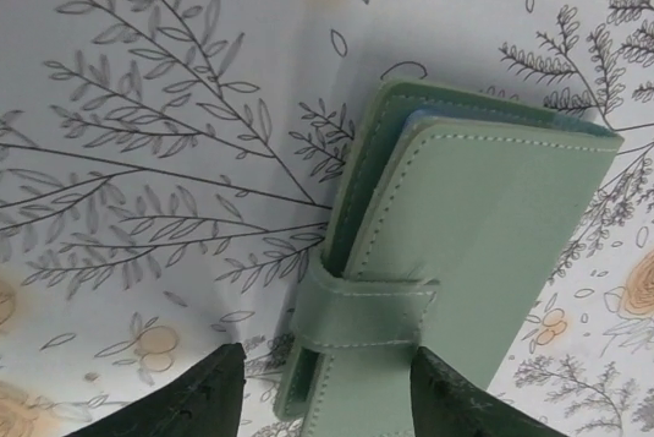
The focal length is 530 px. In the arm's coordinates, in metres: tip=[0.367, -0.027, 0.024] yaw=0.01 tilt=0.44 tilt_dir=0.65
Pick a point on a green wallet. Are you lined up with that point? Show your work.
Green wallet: pixel (478, 168)
Going straight down, the gripper lands at: (323, 355)
Offset right in the picture ≈ 0.032 m
Offset up in the picture ≈ 0.057 m
Picture right, in the arm's axes = (cos(yaw), sin(yaw)) = (cos(0.01), sin(0.01)) = (1.000, 0.010)
Picture up, in the arm's axes = (-sin(yaw), cos(yaw)) = (-0.010, 1.000)
Move = offset right × picture right + offset up × picture up = 0.032 × (1.000, 0.010) + 0.057 × (-0.010, 1.000) = (0.031, 0.057) m
Target = tip + move = (0.367, -0.027) + (0.031, 0.057) = (0.398, 0.030) m
Distance to move = √(0.031² + 0.057²) = 0.065 m
Lined up (within 0.02 m)? 0.065 ≥ 0.02, so no
